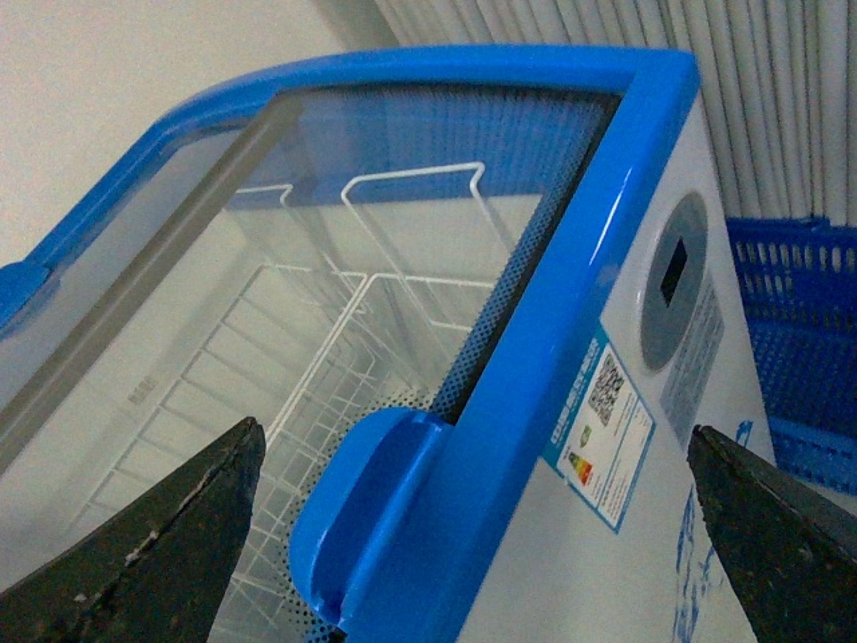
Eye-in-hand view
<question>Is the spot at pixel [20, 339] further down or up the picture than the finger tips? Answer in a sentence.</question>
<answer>In the picture, the spot at pixel [20, 339] appears further up.</answer>
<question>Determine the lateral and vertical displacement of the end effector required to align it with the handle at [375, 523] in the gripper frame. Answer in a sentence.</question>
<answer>The sideways and vertical offset from the gripper's axis to the handle at [375, 523] is 2.7 centimeters left and 7.9 centimeters down.</answer>
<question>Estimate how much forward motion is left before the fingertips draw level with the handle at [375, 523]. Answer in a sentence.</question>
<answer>Along where the gripper points, the separation between its tips and the handle at [375, 523] is 4.7 centimeters.</answer>
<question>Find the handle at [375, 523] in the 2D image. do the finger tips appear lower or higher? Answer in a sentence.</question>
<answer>In the 2D image, the finger tips appear higher than the handle at [375, 523].</answer>
